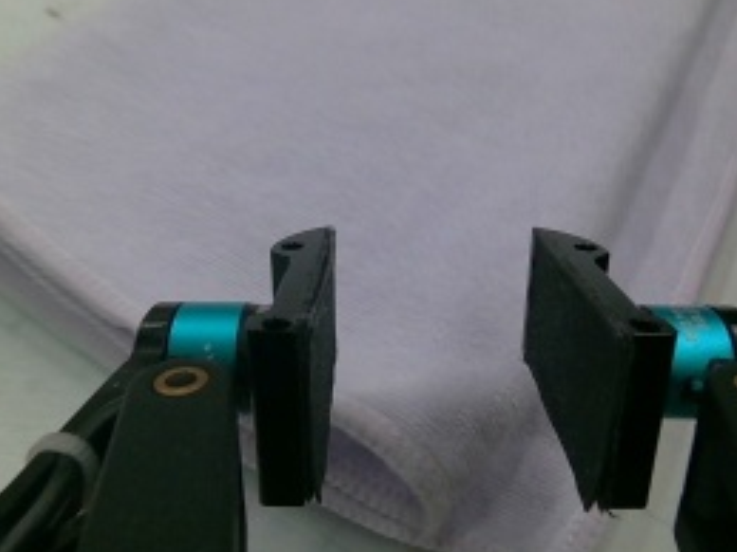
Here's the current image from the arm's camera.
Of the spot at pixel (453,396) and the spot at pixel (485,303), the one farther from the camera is the spot at pixel (485,303).
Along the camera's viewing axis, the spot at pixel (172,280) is 15.6 cm out.
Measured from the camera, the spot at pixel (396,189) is 18.1 cm away.
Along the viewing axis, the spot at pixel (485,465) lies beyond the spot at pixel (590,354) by 4.0 cm.
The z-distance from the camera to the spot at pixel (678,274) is 16.7 cm.
